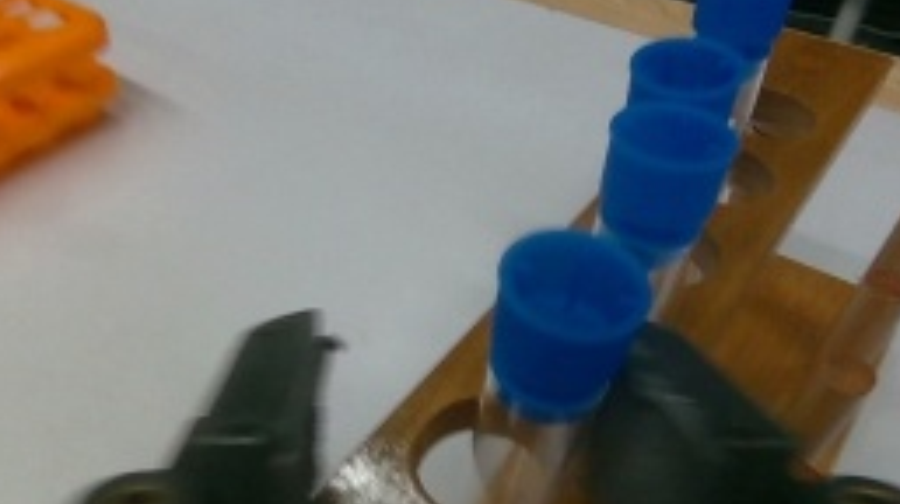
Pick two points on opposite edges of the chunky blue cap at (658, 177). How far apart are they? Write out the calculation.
Actual span ≈ 1.5 cm
Opposite edges: (603, 168), (721, 188)
Span in pixels = √((721 - 603)² + (188 - 168)²) = 120 px
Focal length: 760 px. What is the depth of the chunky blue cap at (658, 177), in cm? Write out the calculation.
Depth = focal length · actual span / span in pixels = 760 · 1.5 / 120 = 9.5 cm
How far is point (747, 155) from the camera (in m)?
0.164
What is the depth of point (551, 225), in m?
0.283
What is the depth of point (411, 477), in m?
0.100
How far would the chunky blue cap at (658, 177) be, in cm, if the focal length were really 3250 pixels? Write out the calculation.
Depth = focal length · actual span / span in pixels = 3250 · 1.5 / 120 = 40.6 cm
